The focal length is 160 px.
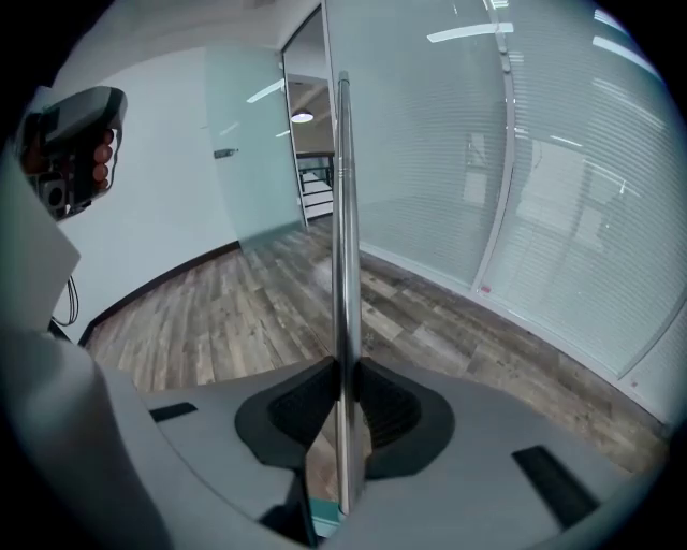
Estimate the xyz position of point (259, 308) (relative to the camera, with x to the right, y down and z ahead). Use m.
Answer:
(-0.480, 0.164, 0.803)

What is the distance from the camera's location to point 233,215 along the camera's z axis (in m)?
1.346

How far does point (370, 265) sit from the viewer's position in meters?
1.071

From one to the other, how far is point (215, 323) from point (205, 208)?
1214mm

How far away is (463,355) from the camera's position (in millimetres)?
512

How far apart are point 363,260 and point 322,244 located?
47.7 centimetres

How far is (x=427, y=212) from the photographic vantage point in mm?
763

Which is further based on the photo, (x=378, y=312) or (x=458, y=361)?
(x=378, y=312)

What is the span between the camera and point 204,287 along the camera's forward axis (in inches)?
39.46

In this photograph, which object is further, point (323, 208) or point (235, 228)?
point (323, 208)

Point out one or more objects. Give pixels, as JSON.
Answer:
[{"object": "glass wall", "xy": [514, 162]}, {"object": "handle", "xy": [344, 216]}]

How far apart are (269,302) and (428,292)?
2.849 feet

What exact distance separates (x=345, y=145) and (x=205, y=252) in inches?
74.81

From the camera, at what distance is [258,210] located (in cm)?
148.6

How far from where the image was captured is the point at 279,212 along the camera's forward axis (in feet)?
5.433

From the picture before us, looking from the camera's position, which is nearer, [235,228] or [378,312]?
[378,312]

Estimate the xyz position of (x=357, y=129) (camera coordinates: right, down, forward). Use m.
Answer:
(0.061, -0.940, 0.808)

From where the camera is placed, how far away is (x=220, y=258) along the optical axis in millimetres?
1403
